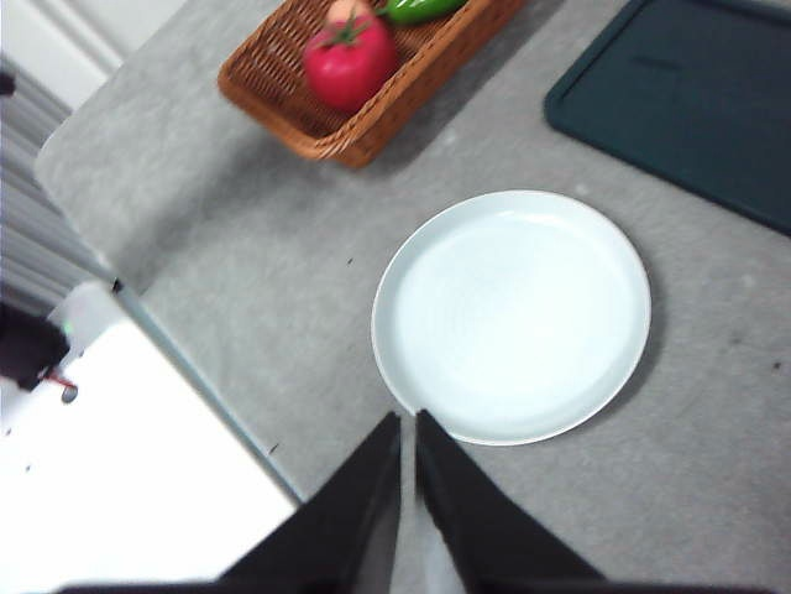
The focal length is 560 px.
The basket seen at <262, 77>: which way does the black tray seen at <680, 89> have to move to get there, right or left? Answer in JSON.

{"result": "left"}

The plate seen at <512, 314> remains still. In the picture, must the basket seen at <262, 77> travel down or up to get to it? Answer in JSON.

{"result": "down"}

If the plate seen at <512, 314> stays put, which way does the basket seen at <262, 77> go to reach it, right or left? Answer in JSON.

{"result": "right"}

